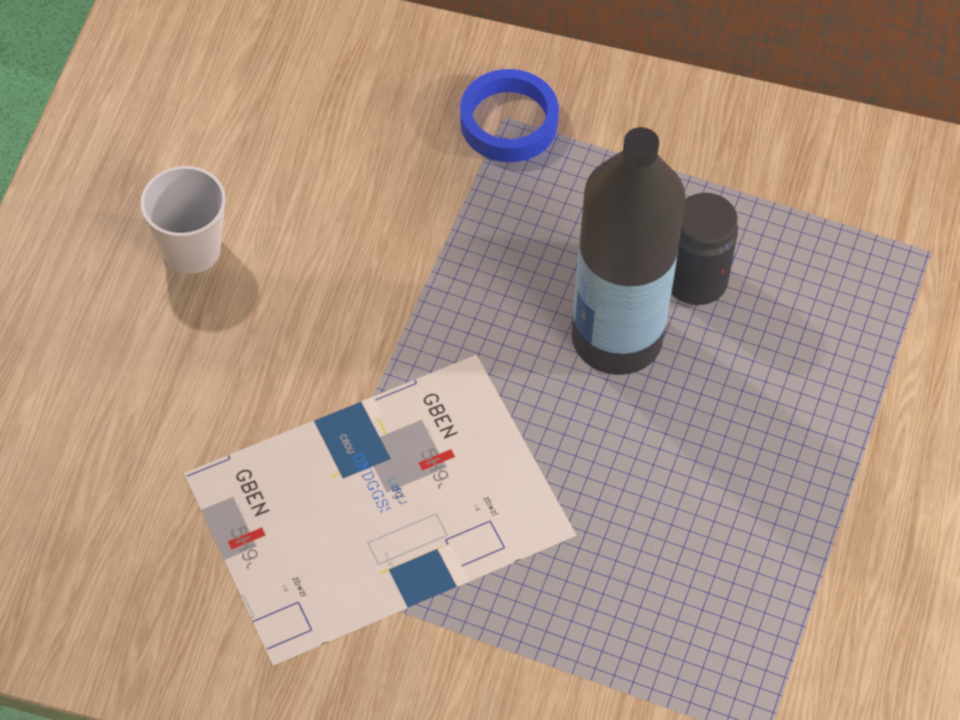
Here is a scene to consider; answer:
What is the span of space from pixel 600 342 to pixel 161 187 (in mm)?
444

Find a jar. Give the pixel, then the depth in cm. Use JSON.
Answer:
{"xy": [705, 249], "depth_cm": 209.0}

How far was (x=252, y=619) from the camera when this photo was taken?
78.84 inches

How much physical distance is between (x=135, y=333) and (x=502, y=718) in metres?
0.519

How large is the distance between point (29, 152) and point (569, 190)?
53.9 cm

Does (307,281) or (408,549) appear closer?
(408,549)

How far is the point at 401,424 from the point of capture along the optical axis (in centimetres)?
210.5

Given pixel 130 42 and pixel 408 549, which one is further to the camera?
pixel 130 42

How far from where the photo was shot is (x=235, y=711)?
1959 millimetres

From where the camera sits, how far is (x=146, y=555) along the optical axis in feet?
6.672

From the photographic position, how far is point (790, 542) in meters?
2.048

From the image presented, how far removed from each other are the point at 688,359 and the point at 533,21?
0.664 metres

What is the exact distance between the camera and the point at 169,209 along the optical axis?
2182 mm

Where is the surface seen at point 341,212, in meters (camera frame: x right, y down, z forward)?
(-0.136, -0.145, 2.226)

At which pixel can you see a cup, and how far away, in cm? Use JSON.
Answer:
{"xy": [185, 216], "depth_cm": 219.9}

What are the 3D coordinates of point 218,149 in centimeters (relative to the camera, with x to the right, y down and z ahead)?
(-26.1, -21.0, 226.3)

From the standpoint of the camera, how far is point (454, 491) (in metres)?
2.070

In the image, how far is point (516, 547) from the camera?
204.2 centimetres

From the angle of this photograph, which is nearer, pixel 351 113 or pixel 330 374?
pixel 330 374
